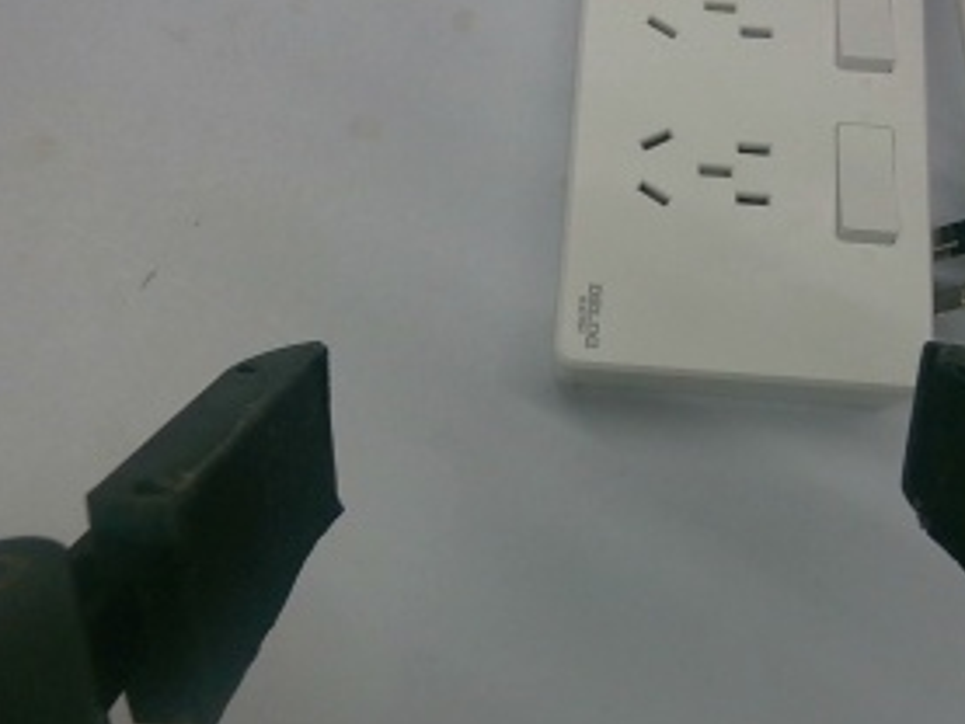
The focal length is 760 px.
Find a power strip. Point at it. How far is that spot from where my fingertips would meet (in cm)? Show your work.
Where the fingertips would meet: pixel (608, 380), depth ≈ 11.2 cm
Power strip: pixel (747, 259), depth ≈ 17.6 cm
Ahead = object depth − fingertip depth = 17.6 − 11.2 = 6.4 cm
Right of the fingertips ≈ 3.7 cm
Down from the fingertips ≈ -2.4 cm
Total distance = √(ahead² + right² + down²) = √(6.4² + 3.7² + (-2.4)²) = 7.8 cm
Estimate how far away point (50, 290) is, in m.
0.200
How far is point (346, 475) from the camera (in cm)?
19.0
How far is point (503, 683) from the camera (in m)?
0.180
